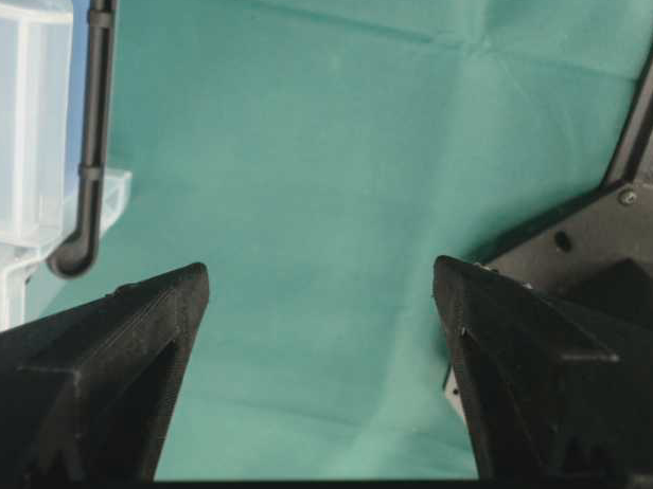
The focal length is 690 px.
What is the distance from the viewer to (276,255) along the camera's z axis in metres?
0.39

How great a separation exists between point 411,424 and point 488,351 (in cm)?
31.9

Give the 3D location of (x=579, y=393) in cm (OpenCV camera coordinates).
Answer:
(3.3, 1.9, 8.9)

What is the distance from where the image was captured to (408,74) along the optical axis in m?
0.35

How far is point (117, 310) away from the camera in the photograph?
118mm

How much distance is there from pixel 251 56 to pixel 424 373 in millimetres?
210

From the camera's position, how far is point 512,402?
0.12m

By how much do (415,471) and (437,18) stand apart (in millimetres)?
278

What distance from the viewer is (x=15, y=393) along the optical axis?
0.284 feet

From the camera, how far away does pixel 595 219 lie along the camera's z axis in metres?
0.36

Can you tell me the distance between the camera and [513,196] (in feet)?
1.23

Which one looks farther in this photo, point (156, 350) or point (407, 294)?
point (407, 294)

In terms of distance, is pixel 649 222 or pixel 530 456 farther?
pixel 649 222

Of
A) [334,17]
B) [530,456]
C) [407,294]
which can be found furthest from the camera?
[407,294]

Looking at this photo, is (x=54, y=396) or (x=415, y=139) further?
(x=415, y=139)

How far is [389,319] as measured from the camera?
1.325ft

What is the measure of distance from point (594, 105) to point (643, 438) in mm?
308

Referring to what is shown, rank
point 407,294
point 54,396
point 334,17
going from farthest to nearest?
point 407,294 → point 334,17 → point 54,396

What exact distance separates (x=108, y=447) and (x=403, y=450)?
34.5cm

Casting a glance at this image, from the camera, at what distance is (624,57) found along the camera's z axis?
0.34m

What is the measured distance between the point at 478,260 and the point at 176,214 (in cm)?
17.1

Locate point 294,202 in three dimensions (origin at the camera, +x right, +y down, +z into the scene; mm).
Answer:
(-18, -23, 379)

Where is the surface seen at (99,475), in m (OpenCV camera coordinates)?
(-0.038, 0.039, 0.114)
